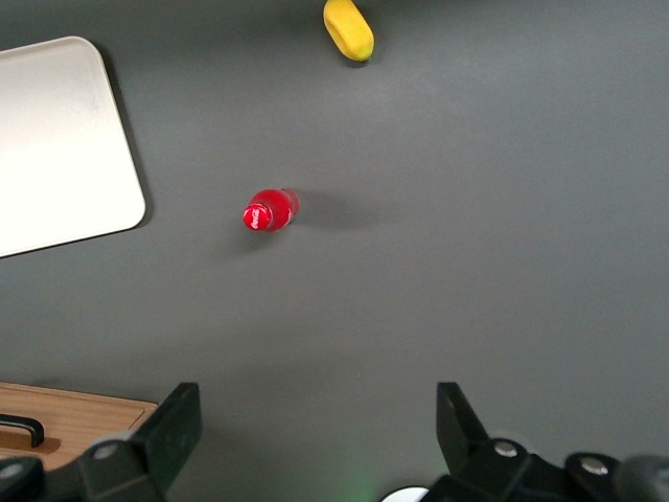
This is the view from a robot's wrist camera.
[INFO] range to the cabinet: 596 millimeters
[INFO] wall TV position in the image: not in the image
